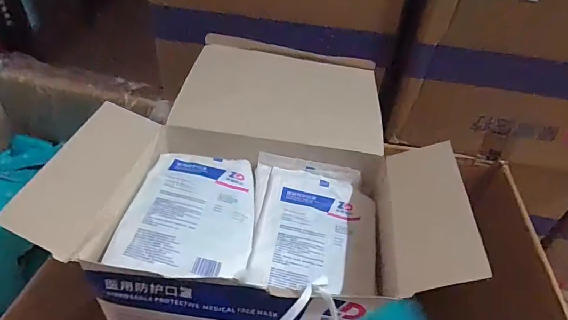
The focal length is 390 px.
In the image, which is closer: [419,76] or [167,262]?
[167,262]

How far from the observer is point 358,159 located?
0.48 meters

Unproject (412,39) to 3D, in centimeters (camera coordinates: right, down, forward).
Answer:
(20.3, -19.1, 61.8)

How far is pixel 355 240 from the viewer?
16.55 inches

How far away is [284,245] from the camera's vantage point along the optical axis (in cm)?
40.1

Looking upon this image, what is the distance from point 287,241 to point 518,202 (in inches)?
17.75

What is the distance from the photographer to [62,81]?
813mm

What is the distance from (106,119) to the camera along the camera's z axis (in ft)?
1.41

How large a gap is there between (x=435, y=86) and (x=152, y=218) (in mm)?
497

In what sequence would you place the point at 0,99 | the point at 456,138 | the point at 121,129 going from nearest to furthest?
the point at 121,129
the point at 456,138
the point at 0,99

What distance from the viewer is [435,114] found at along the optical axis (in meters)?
0.67

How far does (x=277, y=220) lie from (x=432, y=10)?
1.301 ft

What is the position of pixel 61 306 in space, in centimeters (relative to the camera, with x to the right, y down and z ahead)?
(-28.3, 18.6, 49.6)

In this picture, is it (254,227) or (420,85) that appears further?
(420,85)

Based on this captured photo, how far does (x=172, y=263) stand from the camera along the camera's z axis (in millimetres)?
349

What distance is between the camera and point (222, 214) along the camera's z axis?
0.41 meters

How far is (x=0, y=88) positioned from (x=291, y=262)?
78.2cm

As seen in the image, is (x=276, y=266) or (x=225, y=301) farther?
(x=276, y=266)

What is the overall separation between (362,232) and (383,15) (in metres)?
0.39

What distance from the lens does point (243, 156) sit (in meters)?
0.49

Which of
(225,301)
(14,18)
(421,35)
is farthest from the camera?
(14,18)

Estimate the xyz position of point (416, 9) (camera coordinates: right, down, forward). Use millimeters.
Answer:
(202, -228, 595)

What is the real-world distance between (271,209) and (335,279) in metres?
0.10
